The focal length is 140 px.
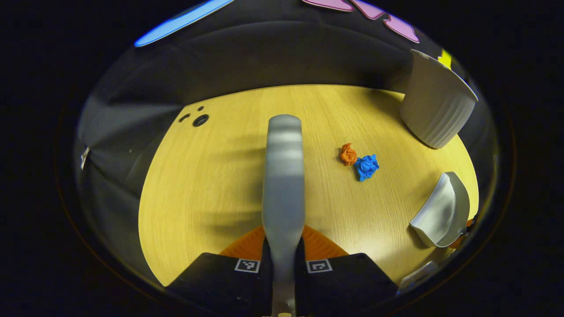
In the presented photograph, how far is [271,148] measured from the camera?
0.128 metres

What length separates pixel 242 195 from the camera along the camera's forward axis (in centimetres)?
20.8

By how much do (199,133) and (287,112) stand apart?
220mm

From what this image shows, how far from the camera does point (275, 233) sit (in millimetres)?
97

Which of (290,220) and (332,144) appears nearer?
(290,220)

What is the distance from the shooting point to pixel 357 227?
164 mm

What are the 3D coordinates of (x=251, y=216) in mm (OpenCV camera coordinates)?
(-44, 92, 191)

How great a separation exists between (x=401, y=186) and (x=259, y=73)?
43.2cm

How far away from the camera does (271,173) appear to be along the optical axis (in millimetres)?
118

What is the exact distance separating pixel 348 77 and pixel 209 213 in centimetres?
50.9

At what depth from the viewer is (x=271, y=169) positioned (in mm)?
120

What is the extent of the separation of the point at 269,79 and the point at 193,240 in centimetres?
45.4

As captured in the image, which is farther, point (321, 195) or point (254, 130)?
point (254, 130)

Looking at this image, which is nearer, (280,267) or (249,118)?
(280,267)

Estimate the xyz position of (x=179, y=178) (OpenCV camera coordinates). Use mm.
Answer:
(-211, 38, 235)

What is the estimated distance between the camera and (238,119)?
0.998 feet

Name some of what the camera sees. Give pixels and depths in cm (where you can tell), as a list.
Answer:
- orange paper ball (348,154): 21.6 cm
- yellow wooden table (211,185): 22.0 cm
- blue paper ball (366,167): 19.8 cm
- white ribbed garbage bin (436,105)
- dustpan (440,211)
- small grey broom (282,171): 11.8 cm

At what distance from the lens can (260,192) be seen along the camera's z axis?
211 mm
